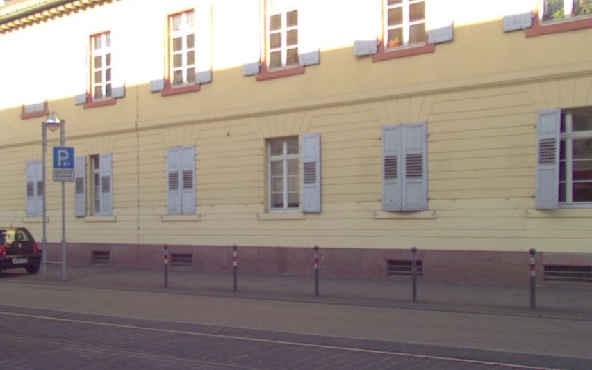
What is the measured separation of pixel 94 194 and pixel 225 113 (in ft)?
20.2

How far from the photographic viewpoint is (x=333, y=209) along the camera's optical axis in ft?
59.4

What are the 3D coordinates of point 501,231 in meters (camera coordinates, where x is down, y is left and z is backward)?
(1.02, -4.41, -16.02)

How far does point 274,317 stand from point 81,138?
46.6 feet

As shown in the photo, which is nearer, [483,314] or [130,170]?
[483,314]

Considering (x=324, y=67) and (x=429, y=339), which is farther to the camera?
(x=324, y=67)

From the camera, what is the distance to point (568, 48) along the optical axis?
15498mm

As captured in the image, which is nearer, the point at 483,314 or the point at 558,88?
the point at 483,314

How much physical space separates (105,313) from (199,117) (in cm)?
961

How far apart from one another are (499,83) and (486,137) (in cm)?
115

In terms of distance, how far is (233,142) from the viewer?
1979 centimetres

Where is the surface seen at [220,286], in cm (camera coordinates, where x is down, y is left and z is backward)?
(236, 182, -1648)

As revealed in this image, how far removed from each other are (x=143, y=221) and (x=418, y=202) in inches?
352

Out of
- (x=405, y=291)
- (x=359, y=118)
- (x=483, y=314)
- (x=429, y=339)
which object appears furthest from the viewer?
(x=359, y=118)

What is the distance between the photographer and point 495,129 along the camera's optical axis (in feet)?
53.0

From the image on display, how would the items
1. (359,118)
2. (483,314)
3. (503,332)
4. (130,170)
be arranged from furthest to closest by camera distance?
(130,170), (359,118), (483,314), (503,332)

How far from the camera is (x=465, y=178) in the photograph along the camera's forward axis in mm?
16472

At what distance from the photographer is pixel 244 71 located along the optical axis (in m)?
19.6

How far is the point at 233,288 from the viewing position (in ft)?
52.6

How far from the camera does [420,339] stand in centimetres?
907

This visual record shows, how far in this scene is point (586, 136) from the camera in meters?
15.4

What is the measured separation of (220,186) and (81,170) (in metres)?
5.94

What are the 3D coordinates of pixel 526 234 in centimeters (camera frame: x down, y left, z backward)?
(105, -484, -1576)
